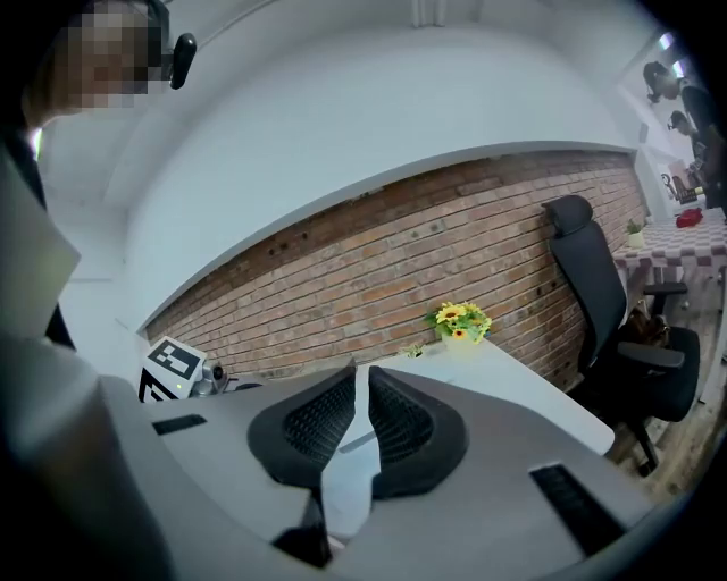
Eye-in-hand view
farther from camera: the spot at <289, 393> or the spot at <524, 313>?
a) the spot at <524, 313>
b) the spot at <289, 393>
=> a
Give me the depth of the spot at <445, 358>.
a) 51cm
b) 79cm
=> a
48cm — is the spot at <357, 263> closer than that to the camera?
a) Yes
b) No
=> b
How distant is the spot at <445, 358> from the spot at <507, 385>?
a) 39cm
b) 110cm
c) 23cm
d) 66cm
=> c
